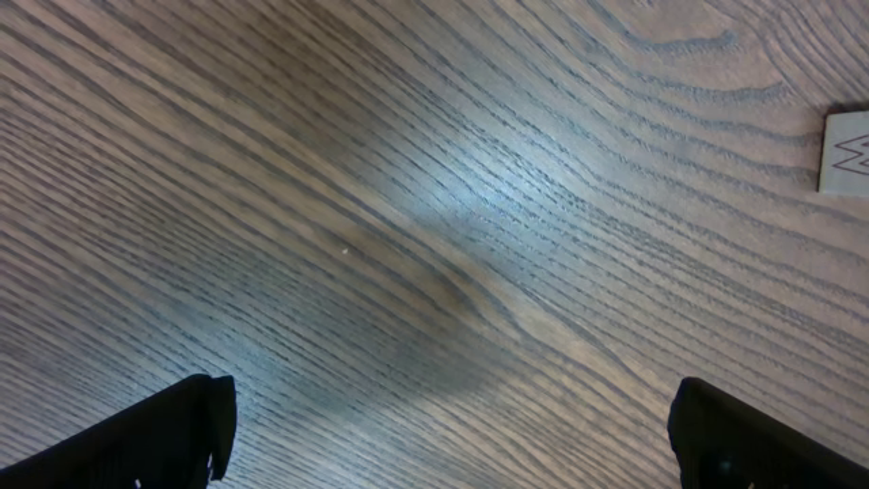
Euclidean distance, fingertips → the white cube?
Around 18 cm.
